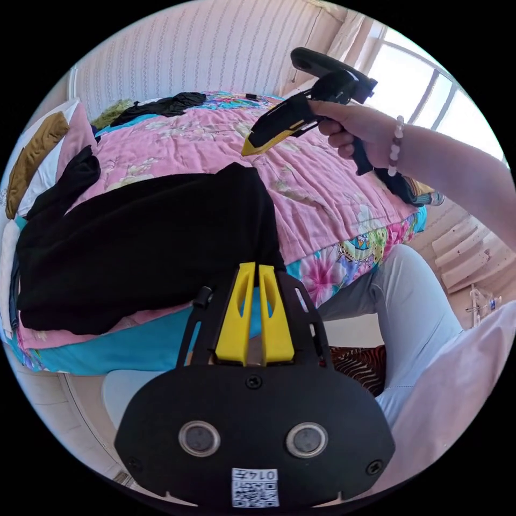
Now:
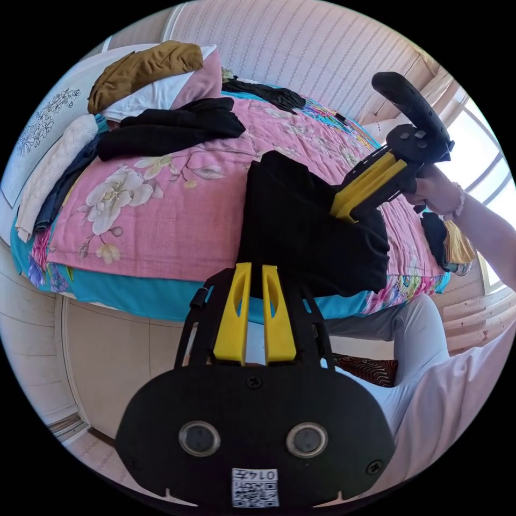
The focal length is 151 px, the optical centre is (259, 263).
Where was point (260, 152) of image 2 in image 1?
[110, 186]
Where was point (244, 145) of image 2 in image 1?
[99, 187]
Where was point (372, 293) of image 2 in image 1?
hidden
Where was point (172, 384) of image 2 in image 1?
on the gripper
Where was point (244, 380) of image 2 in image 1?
on the gripper
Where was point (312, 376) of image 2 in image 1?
on the gripper
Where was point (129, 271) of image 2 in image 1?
out of view
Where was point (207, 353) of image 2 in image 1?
on the gripper
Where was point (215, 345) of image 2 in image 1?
on the gripper
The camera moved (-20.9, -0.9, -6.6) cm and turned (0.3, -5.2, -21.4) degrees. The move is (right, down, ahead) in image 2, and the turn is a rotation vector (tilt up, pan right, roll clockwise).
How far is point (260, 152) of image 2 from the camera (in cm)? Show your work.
Match in image 1: (110, 186)
Lens distortion: too large to triangulate
Depth by eye ~ 27.8 cm
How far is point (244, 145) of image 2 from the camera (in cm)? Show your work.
Match in image 1: (99, 187)
Lens distortion: too large to triangulate
Depth by eye ~ 27.5 cm
